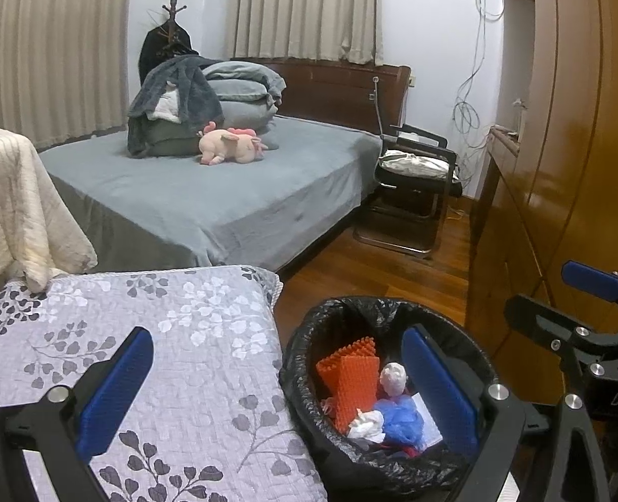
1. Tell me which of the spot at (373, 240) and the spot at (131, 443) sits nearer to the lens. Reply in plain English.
In the comparison between the spot at (373, 240) and the spot at (131, 443), the closer to the camera is the spot at (131, 443).
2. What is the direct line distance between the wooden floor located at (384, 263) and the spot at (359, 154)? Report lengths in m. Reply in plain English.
A string stretched from the wooden floor located at (384, 263) to the spot at (359, 154) would measure 0.66 metres.
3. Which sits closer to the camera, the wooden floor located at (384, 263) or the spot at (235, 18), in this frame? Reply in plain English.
Of the wooden floor located at (384, 263) and the spot at (235, 18), nearest the camera position is the wooden floor located at (384, 263).
